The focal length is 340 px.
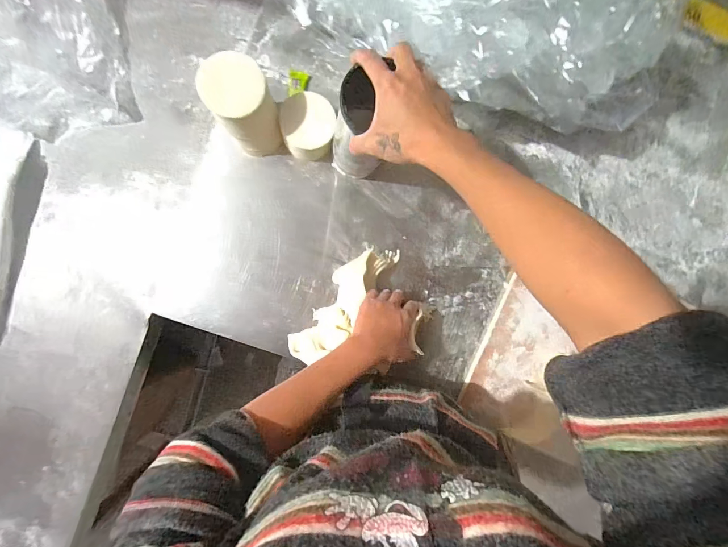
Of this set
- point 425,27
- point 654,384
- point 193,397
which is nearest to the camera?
point 654,384

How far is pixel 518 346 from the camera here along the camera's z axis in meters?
0.588

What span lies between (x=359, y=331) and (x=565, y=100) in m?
0.434

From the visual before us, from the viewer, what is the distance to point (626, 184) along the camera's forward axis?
0.614 meters

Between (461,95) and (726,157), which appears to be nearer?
(461,95)

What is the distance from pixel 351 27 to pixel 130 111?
385mm

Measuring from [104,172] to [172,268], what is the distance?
0.612ft

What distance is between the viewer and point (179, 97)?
57.1 centimetres

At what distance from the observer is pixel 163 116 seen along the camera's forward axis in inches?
22.53

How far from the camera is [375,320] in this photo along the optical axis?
0.477 meters

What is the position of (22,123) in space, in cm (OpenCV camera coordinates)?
(-53.1, -23.4, 53.3)

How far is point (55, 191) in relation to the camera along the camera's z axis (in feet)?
1.818

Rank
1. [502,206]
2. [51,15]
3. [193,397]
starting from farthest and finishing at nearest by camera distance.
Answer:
[193,397]
[51,15]
[502,206]

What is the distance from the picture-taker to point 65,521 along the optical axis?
1.883ft

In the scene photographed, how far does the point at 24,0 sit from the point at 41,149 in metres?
0.212

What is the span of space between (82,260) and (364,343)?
490 mm

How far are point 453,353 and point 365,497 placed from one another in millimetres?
405

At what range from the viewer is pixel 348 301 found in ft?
1.778

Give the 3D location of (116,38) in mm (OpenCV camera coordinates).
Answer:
(-401, -380, 556)

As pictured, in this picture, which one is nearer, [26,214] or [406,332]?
[406,332]

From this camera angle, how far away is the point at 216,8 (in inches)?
22.27

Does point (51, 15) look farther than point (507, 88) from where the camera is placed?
Yes

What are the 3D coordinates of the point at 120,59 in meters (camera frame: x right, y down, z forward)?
(-0.396, -0.348, 0.558)
